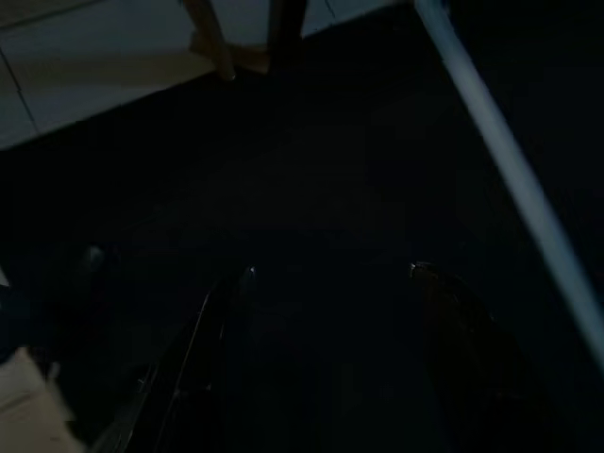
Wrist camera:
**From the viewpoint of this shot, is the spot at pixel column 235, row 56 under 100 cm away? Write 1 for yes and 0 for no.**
1

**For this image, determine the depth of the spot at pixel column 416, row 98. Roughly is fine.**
About 79 cm.

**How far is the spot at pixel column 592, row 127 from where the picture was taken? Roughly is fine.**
About 85 cm.

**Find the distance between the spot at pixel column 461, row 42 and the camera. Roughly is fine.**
About 83 cm.

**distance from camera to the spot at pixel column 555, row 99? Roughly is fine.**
About 85 cm.

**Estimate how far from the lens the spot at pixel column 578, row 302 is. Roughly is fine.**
About 80 cm.

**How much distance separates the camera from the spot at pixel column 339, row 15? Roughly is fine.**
About 79 cm.

